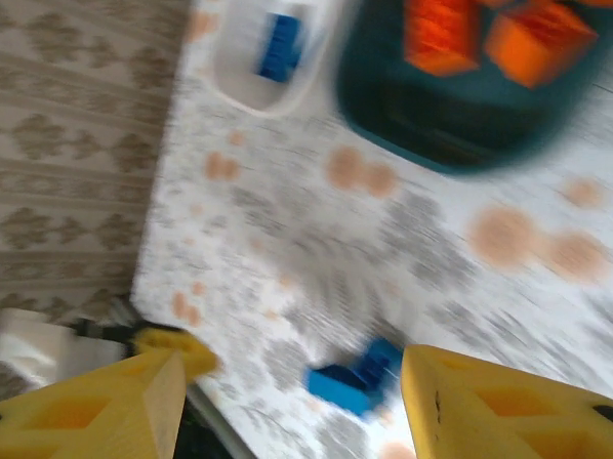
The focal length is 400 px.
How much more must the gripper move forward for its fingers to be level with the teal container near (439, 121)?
231 millimetres.
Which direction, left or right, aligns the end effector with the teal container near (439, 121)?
Pretty sure it's right.
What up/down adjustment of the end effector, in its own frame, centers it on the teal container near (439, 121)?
Shift 7 millimetres up to line up.
